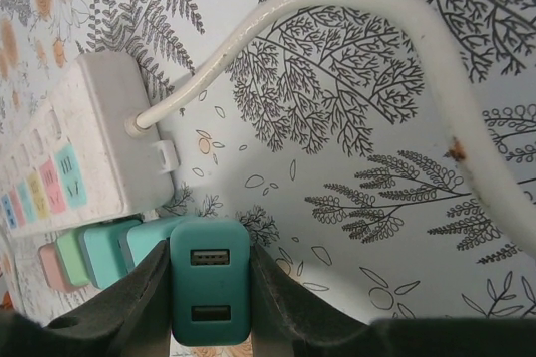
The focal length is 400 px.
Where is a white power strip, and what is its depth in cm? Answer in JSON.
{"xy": [72, 171], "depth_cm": 22.2}
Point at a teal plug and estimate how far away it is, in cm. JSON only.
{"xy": [209, 248], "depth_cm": 12.6}
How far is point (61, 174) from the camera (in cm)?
23.9
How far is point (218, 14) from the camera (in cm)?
14.7
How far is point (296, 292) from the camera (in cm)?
9.5
